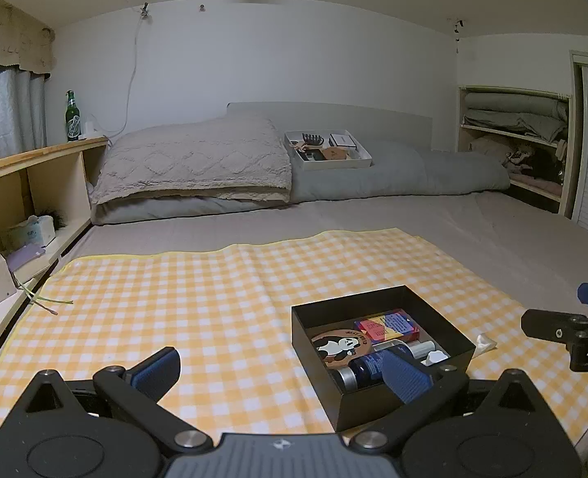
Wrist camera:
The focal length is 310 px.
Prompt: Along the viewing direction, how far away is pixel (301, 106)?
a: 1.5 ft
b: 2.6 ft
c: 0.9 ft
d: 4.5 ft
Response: d

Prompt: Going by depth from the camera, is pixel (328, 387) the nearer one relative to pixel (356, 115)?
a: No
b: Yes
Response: b

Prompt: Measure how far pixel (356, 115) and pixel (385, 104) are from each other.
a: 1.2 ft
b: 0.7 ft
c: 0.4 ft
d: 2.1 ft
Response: b

